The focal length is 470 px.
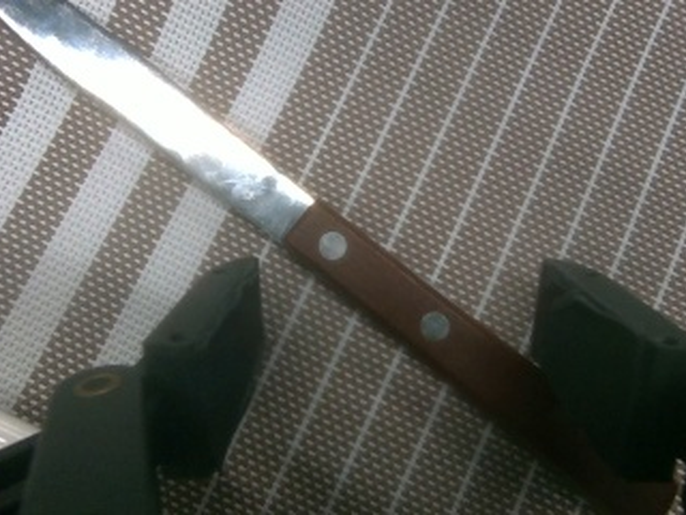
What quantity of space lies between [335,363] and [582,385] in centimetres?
5.6

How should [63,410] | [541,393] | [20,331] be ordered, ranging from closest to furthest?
[63,410]
[541,393]
[20,331]

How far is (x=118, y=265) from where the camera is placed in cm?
11.4

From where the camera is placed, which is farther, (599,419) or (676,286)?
(676,286)

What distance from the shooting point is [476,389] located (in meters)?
0.097

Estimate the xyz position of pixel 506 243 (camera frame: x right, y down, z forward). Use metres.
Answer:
(0.042, -0.004, 0.117)

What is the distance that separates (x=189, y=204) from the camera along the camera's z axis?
11.6 cm

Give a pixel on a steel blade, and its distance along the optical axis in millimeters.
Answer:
[159,106], 116 millimeters

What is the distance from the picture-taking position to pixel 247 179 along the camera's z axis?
11.4 cm

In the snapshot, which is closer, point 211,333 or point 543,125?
point 211,333

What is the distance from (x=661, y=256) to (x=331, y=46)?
0.102 m

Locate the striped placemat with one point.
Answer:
(564, 129)

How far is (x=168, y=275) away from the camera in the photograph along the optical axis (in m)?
0.114

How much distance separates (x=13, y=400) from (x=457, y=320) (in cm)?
10.5

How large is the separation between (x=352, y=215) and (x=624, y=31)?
9.2cm

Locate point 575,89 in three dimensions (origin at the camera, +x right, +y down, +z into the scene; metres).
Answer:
(0.062, -0.045, 0.123)

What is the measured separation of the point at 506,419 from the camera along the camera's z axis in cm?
9.1

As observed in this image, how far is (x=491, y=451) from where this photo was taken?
4.43 inches

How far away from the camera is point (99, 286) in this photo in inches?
4.47

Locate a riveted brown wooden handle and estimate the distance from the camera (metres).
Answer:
(406, 312), 0.110 metres
